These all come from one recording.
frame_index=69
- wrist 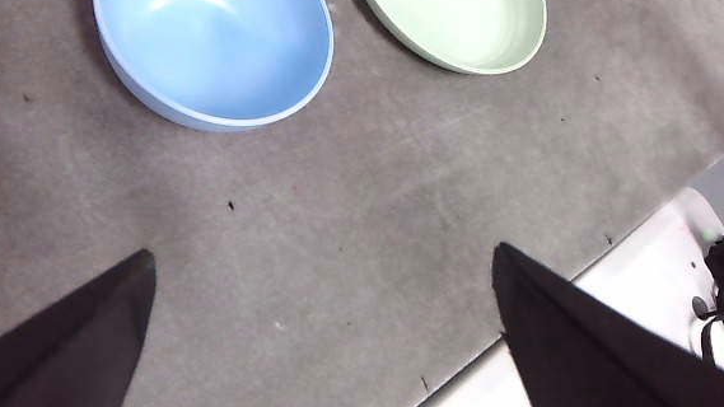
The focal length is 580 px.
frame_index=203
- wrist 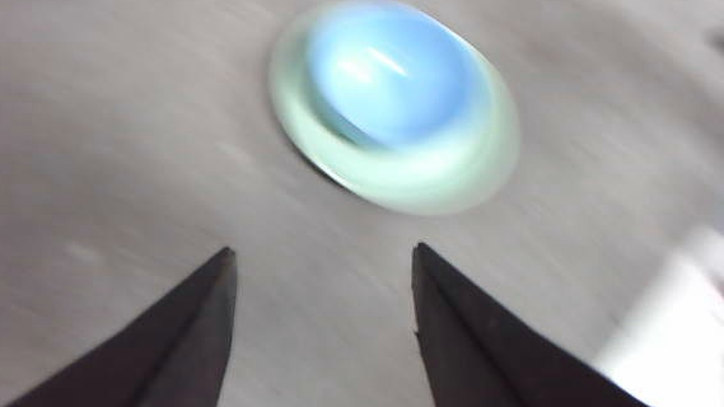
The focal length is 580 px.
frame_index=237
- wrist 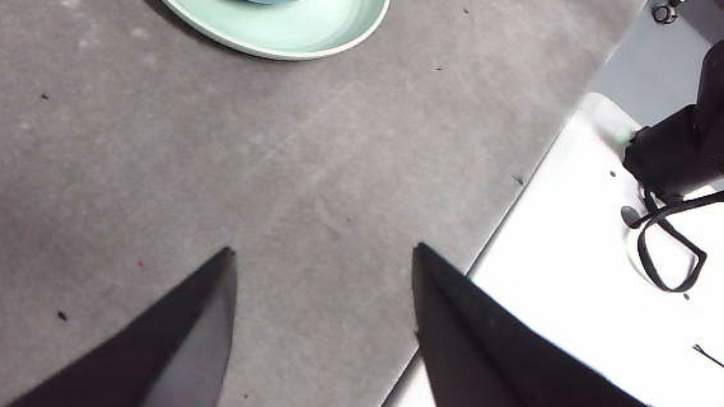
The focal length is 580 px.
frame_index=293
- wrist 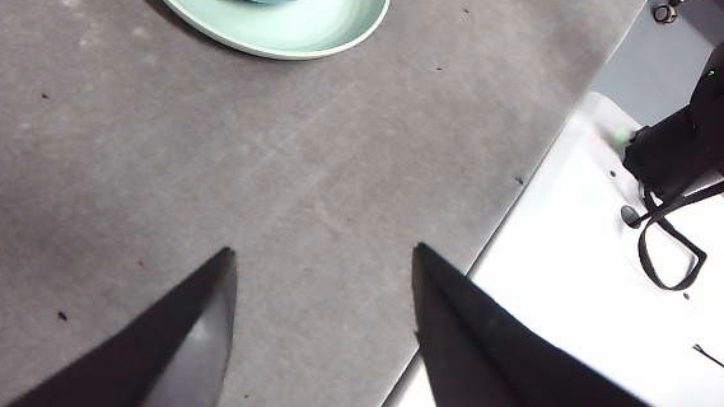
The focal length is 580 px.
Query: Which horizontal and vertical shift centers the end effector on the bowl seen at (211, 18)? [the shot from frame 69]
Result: Needs 0.075 m left and 0.004 m up to point at the bowl seen at (211, 18).
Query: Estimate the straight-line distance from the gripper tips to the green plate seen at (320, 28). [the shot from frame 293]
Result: 0.321 m.
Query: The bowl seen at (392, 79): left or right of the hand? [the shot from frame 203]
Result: Right!
